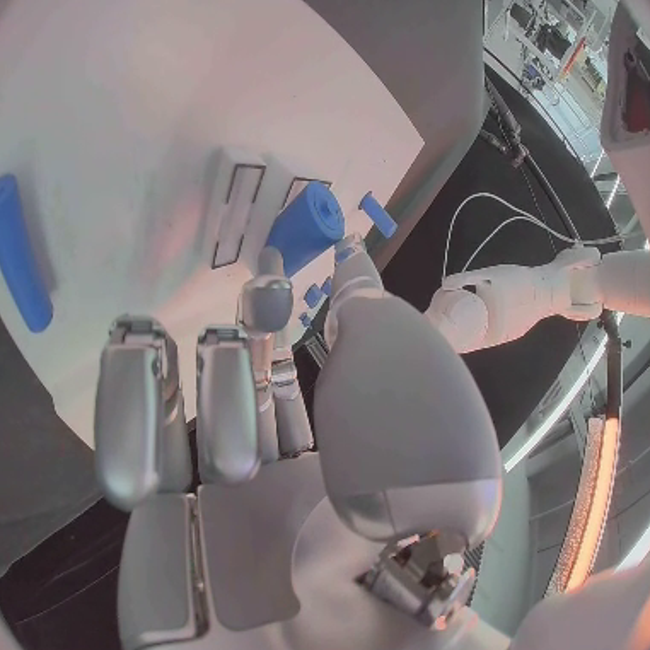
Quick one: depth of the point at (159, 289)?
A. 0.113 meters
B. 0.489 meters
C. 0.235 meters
A
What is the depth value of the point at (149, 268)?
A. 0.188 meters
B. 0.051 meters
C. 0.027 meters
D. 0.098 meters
D
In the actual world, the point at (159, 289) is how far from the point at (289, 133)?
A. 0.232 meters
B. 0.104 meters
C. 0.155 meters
B
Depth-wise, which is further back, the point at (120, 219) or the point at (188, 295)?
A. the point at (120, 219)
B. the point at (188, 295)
B
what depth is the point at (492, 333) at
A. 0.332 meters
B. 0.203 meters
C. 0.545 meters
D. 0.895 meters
A
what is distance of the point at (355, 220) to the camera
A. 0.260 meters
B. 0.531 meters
A
